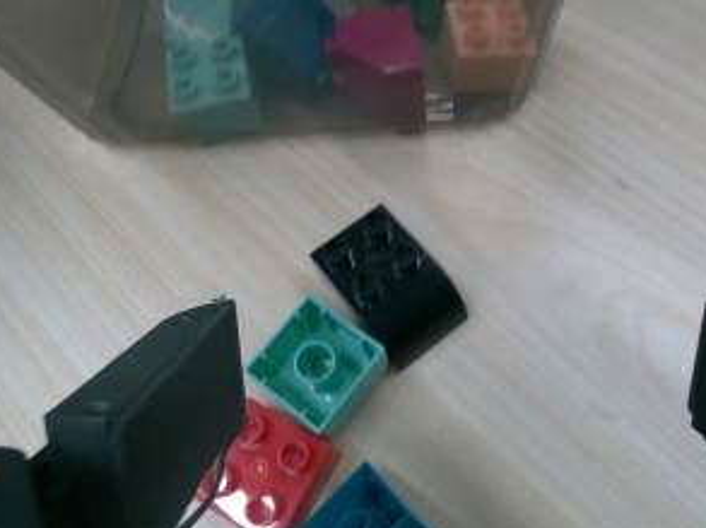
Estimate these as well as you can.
Would a 1.5cm slot accommodate the black brick located at (391, 283) widthwise? (Y/N)

N

How far does the camera sit from the black brick located at (391, 283)? Tell me briefly.

Approximately 17.3cm.

Longest visible extent of the black brick located at (391, 283)? Tell me briefly.

Around 5.0cm long.

